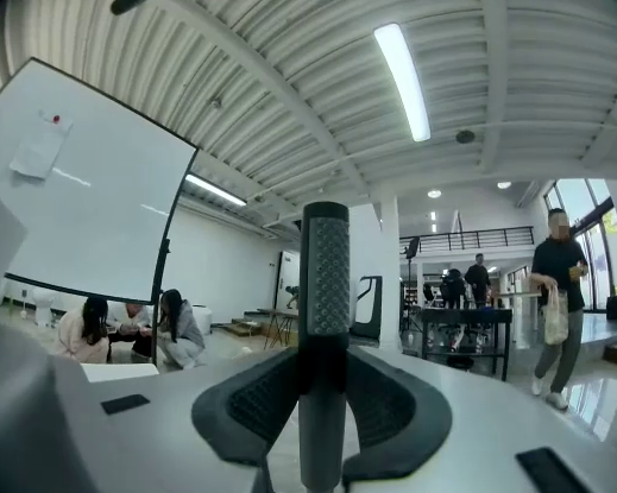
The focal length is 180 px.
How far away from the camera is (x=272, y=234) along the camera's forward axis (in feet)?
15.853

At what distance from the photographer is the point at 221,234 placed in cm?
436.3

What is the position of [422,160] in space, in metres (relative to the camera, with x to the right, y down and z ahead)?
(1.656, -1.299, 2.251)

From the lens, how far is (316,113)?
185.3 cm

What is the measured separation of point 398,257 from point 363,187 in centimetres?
130.1

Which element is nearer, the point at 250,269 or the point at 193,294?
the point at 193,294

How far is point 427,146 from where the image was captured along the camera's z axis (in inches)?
77.98

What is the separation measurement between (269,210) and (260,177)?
1198 millimetres

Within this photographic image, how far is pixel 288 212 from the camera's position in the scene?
411.0 cm

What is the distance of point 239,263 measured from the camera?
4649mm

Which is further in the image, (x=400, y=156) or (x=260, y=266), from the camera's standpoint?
(x=260, y=266)

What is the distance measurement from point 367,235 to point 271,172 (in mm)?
2494

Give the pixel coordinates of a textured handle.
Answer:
(328, 277)

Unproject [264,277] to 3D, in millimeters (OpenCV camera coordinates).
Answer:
(-1277, 883, 5133)

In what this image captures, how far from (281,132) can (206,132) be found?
1.079 m

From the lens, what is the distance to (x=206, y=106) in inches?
69.57

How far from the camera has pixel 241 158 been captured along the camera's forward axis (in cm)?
272.6

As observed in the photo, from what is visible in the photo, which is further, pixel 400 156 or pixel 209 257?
pixel 209 257
